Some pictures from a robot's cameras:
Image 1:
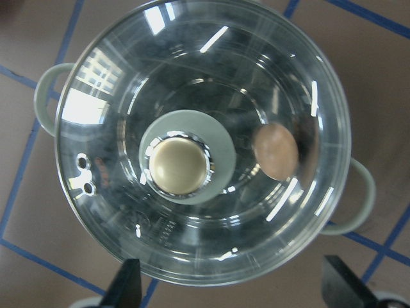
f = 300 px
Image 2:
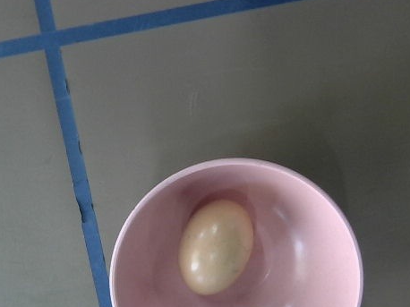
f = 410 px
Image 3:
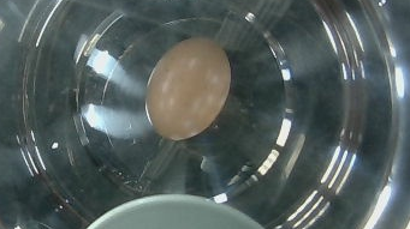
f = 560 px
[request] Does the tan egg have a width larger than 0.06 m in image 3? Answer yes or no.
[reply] No.
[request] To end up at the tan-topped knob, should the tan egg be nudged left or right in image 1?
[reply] Left.
